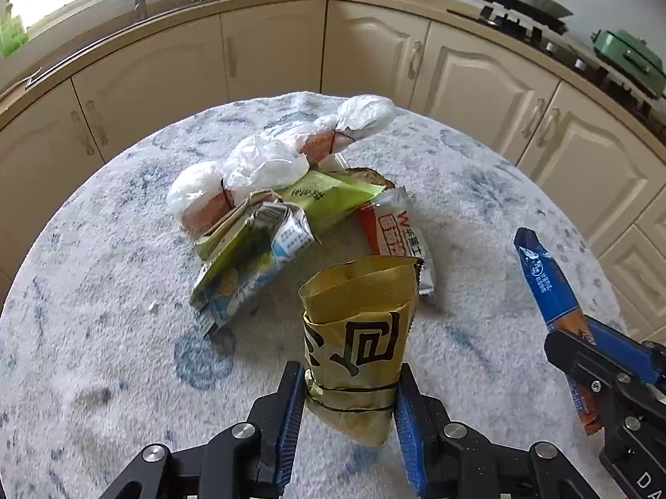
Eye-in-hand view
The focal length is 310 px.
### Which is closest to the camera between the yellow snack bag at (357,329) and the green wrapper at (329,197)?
the yellow snack bag

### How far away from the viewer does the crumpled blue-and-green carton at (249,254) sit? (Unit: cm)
15.3 centimetres

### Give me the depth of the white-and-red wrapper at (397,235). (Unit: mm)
189 millimetres

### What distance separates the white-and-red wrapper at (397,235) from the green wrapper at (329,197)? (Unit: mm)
48 millimetres

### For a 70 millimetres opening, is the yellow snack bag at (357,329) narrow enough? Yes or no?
yes

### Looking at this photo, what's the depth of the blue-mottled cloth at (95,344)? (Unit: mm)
150 millimetres

